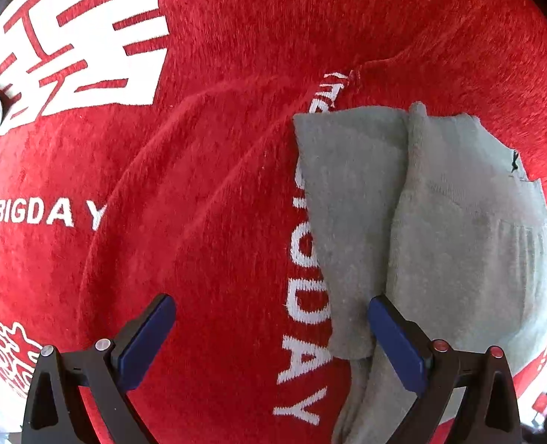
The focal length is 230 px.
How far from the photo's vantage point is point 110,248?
12.4cm

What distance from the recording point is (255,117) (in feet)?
0.474

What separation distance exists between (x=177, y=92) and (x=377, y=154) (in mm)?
159

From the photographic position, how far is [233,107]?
0.472ft

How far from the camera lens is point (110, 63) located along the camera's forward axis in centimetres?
17.0

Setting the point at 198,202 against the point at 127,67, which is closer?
the point at 198,202

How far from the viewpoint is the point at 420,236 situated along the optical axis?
0.363 ft

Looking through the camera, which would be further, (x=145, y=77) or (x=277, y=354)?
(x=145, y=77)

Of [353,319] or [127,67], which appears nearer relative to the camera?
[353,319]

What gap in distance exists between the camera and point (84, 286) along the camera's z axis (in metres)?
0.118

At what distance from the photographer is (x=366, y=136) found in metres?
0.128

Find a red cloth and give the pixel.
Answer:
(212, 217)

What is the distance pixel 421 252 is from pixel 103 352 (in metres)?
0.155

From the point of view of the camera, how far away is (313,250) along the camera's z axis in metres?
0.124

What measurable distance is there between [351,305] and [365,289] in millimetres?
11

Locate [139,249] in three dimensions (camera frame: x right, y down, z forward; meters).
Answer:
(-0.083, 0.016, 0.125)

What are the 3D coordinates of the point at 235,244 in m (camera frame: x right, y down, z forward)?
(-0.021, 0.013, 0.126)

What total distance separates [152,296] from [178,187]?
6.9 cm
